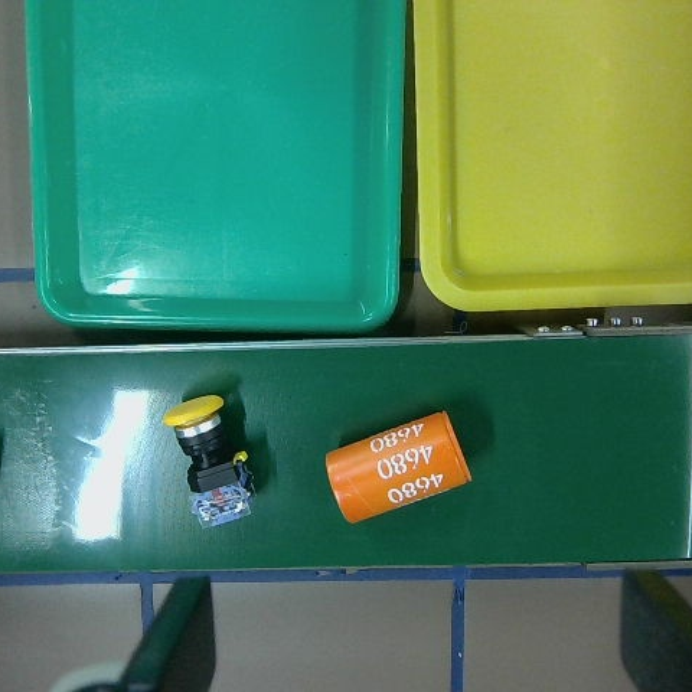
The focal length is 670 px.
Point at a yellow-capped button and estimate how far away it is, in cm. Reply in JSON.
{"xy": [192, 411], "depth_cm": 41.6}
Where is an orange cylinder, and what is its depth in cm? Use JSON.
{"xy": [413, 462], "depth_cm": 40.7}
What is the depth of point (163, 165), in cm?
47.5
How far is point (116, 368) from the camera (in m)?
0.43
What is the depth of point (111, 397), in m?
0.43
